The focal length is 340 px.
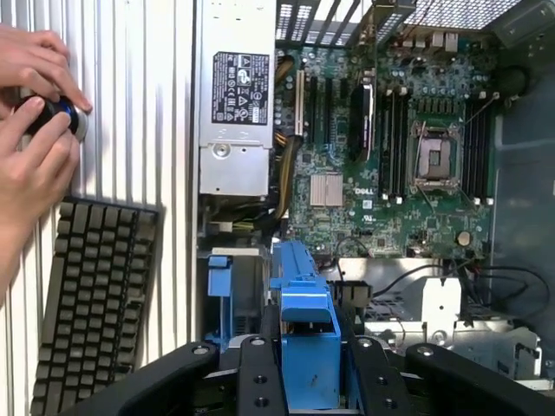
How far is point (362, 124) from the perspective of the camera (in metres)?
0.404

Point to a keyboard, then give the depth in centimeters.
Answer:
(91, 295), 44.5 centimeters

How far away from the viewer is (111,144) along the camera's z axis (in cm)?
46.9

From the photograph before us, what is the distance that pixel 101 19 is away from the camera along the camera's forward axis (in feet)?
1.507

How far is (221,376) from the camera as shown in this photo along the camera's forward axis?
0.310 ft

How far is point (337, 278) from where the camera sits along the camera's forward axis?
490 mm

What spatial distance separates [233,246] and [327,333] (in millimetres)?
229

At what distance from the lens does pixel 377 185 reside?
47.9 cm

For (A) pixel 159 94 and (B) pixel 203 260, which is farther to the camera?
(A) pixel 159 94

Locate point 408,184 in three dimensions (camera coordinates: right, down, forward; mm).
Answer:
(185, -39, 482)

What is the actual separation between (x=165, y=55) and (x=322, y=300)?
45.9 centimetres

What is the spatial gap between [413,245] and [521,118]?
22.0 cm

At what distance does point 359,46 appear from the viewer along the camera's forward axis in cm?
44.1

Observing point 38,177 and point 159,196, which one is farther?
point 159,196

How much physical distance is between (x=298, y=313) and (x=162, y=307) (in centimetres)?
42.0

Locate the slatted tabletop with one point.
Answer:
[173, 130]

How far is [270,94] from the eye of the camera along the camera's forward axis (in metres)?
0.314

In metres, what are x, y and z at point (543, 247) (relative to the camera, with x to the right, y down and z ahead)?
(0.319, 0.043, 0.404)

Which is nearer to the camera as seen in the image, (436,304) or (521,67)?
(436,304)
